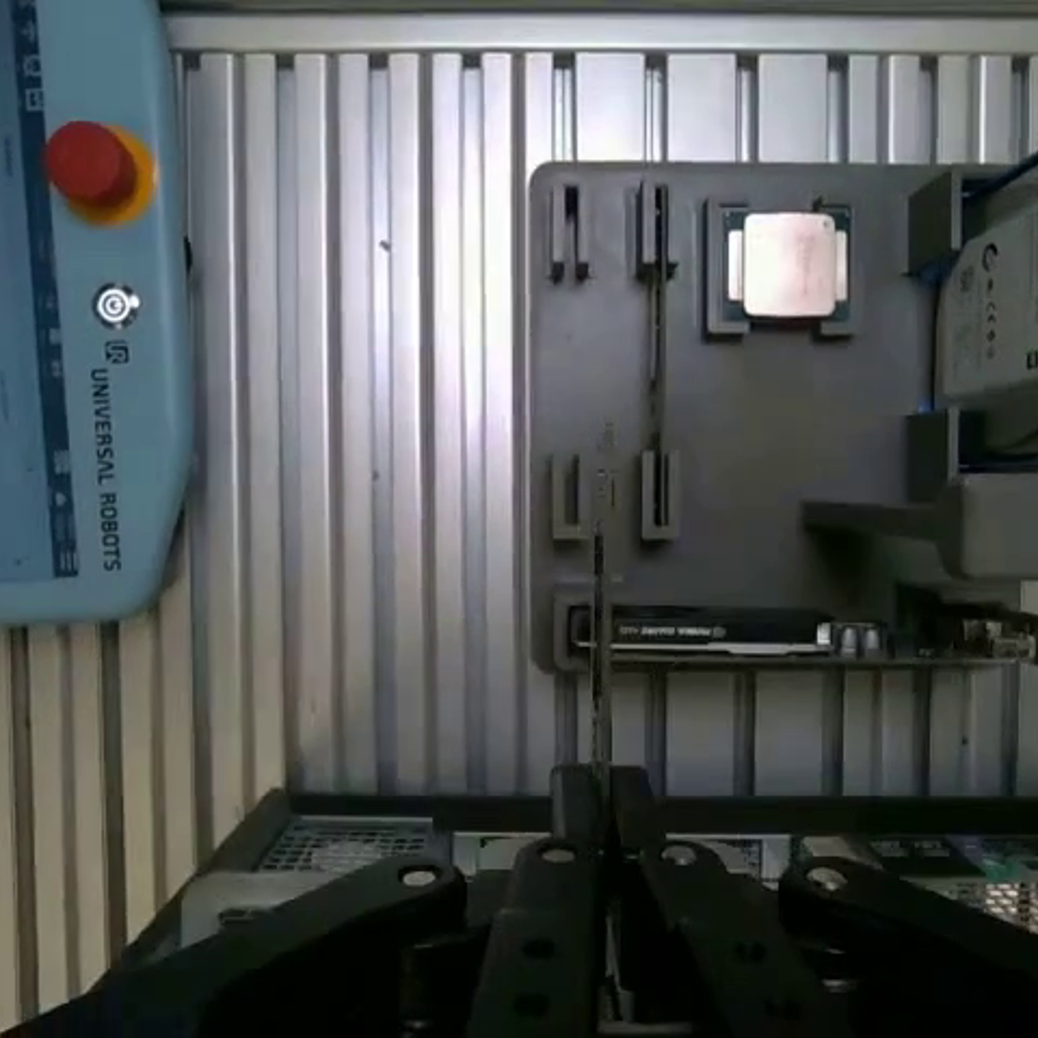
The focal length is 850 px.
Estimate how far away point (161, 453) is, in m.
0.333
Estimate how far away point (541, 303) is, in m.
0.361
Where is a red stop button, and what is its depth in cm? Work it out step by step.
Location: (91, 167)
Edge pixels: (91, 122), (91, 206)
Apparent span = 206 - 122 = 84 px
Real span ≈ 3.0 cm
Depth = focal length × real span / apparent span = 850 × 3.0 / 84 = 30.4 cm
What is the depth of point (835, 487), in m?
0.364
